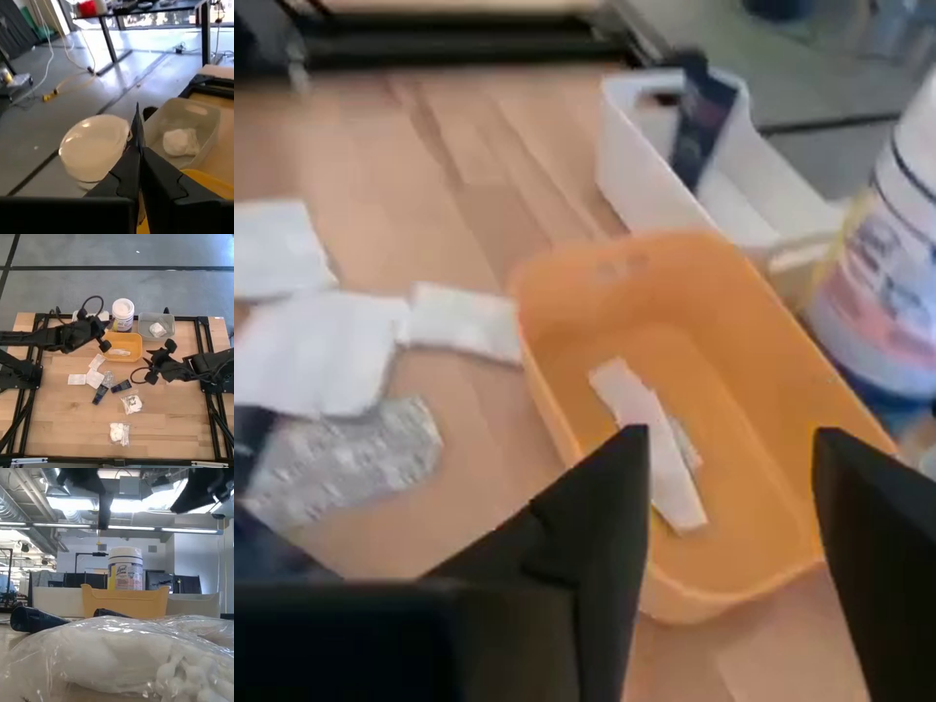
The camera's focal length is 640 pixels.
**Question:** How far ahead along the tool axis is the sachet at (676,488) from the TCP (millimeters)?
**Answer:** 198 mm

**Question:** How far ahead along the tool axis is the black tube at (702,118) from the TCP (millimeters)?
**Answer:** 416 mm

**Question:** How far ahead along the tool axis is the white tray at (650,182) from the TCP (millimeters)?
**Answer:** 356 mm

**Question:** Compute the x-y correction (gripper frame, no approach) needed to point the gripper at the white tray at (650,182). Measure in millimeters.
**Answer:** left: 32 mm / up: 7 mm

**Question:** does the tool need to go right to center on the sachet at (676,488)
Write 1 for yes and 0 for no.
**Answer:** 0

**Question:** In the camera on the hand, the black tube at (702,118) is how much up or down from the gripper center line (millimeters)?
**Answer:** up: 49 mm

